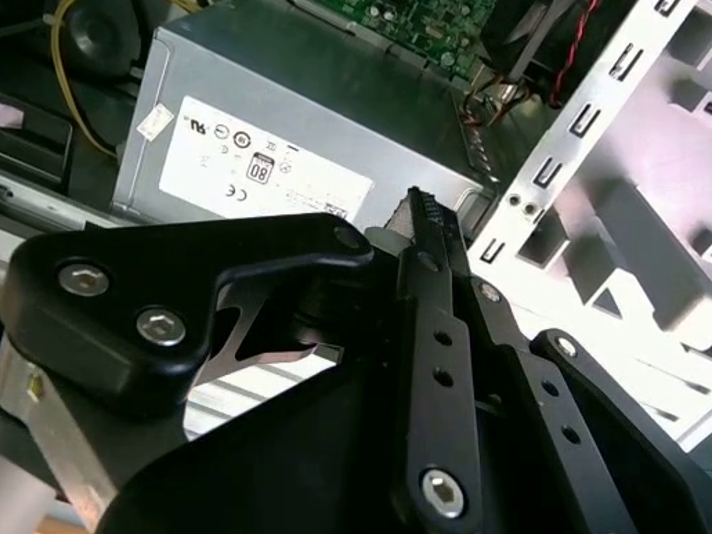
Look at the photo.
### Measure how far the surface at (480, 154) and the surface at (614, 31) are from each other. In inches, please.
around 3.1 inches

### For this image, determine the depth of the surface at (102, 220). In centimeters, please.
around 22.7 centimeters

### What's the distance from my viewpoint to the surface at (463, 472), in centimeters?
around 6.8 centimeters

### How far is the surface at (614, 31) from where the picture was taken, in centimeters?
around 17.4 centimeters

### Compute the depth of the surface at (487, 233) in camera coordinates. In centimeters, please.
around 21.0 centimeters

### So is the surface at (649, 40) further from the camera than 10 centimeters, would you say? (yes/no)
yes

